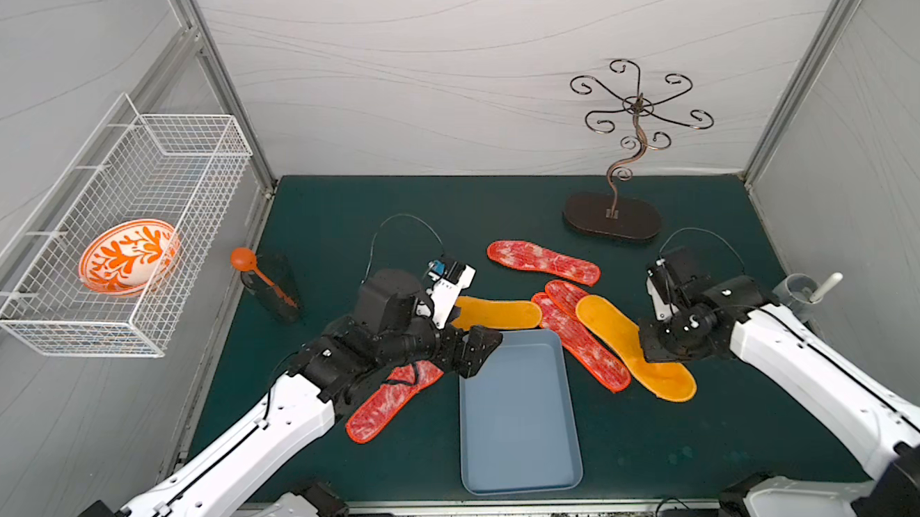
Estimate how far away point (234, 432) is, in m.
0.478
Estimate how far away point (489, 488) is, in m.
0.786
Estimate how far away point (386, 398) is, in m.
0.886
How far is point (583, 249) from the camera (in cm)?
112.1
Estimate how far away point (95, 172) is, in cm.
69.2
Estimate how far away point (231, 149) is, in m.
0.773
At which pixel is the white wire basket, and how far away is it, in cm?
(109, 266), 65.8 cm
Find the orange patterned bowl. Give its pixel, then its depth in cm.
(127, 257), 67.5 cm
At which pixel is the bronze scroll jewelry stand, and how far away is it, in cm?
(600, 213), 115.4 cm
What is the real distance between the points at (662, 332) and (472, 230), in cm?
54.2
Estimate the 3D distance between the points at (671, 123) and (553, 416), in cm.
55.0
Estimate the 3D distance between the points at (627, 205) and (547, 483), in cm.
60.8
